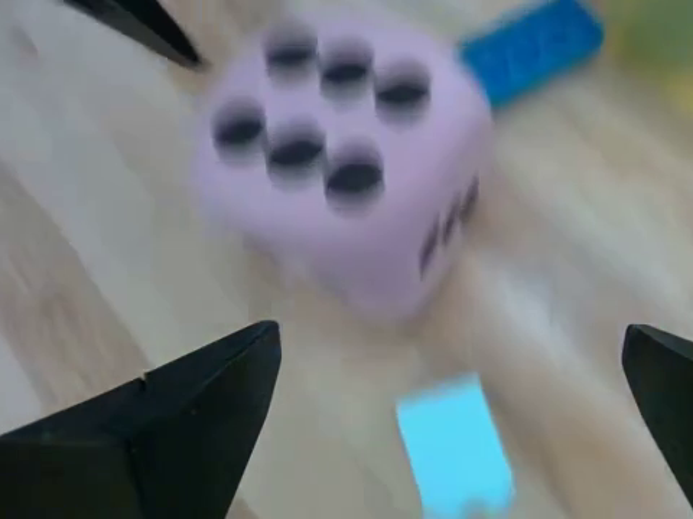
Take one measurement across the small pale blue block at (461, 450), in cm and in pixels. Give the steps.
Real size ≈ 3.2 cm
Edge pixels: (412, 465), (499, 440)
Size in pixels = √((499 − 412)² + (465 − 440)²) = 91 px
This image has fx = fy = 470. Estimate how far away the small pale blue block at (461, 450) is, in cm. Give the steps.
Depth = focal length × real size ÷ size in pixels = 470 × 3.2 ÷ 91 = 16.5 cm
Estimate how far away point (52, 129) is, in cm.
24.9
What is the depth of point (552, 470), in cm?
17.2
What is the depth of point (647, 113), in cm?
21.5
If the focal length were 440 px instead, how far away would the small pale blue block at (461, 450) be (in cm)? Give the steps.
Depth = focal length × real size ÷ size in pixels = 440 × 3.2 ÷ 91 = 15.5 cm
